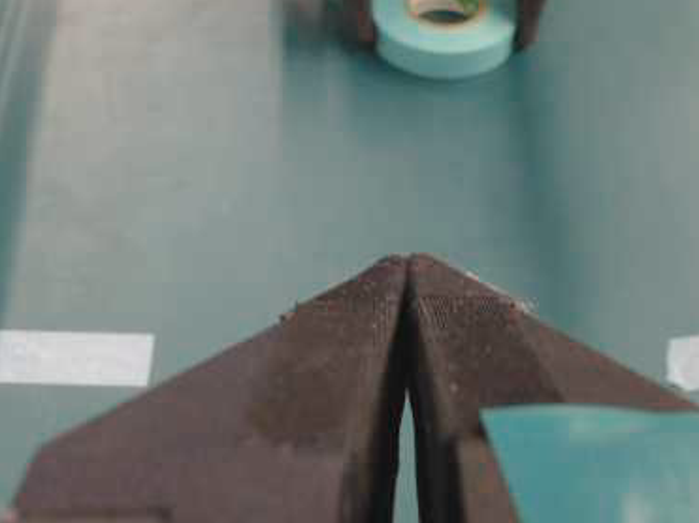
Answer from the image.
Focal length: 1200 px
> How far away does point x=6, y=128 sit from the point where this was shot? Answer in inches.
15.0 in
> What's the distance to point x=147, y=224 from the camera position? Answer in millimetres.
355 mm
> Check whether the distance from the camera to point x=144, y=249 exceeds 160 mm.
yes
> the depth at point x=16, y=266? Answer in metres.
0.343 m
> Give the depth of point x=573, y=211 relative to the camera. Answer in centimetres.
36.4 cm
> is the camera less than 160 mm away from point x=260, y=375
yes
